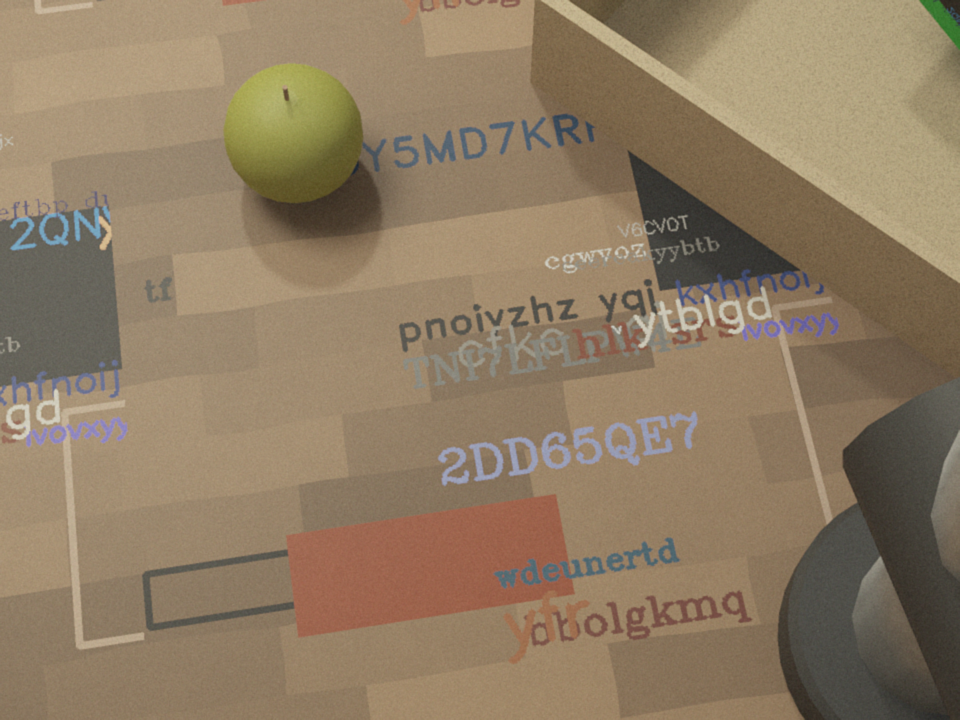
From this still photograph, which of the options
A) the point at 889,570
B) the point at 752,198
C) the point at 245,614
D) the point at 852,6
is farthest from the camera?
the point at 852,6

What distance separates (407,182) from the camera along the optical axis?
841 millimetres

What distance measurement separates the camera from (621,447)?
78.4 centimetres

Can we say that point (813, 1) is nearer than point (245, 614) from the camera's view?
No

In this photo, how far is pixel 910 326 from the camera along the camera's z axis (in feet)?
2.597

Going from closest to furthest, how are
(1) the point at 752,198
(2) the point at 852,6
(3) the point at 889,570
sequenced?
(3) the point at 889,570 → (1) the point at 752,198 → (2) the point at 852,6

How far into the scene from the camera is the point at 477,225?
2.727 feet

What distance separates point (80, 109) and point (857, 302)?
40.9cm

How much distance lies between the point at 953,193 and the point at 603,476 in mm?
236

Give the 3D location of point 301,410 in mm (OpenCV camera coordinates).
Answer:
(-86, 24, 791)

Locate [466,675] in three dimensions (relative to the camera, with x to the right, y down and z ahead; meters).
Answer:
(-0.006, 0.141, 0.740)

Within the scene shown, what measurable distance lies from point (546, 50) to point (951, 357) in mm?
249

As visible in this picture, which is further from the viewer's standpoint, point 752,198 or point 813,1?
point 813,1

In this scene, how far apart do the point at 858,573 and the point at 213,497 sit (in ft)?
0.972

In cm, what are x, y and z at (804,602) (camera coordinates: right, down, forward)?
(14.1, 10.5, 71.8)

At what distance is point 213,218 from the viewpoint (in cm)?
83.2

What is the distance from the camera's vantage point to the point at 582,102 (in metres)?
0.844

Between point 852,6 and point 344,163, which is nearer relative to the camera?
point 344,163

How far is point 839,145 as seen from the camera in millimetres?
847

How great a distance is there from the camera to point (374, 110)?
0.858 metres

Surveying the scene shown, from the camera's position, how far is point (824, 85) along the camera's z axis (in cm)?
86.1

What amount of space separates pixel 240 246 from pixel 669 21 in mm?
258

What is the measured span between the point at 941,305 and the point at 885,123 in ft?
0.442
